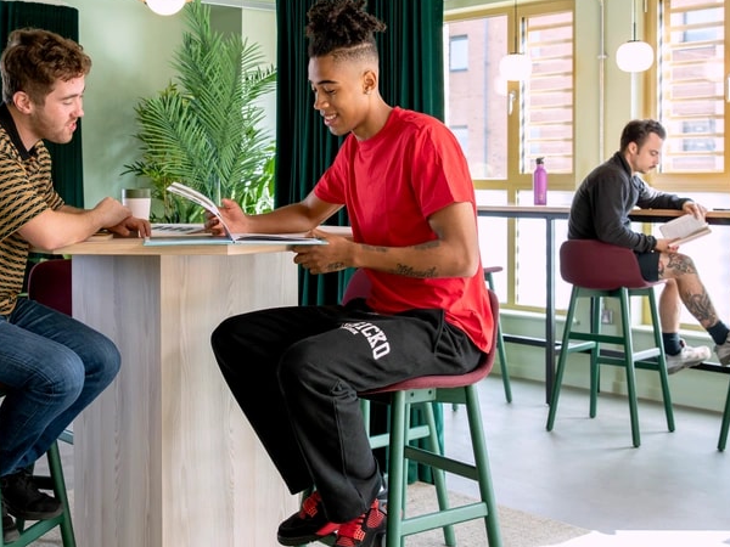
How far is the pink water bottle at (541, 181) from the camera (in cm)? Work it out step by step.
Edges: (540, 156), (540, 205)
Physical size ~ 30.3 cm
Apparent size = 205 - 156 = 49 px
Focal length ~ 1010 px
Depth = focal length * physical size / apparent size = 1010 * 30.3 / 49 = 624.6 cm
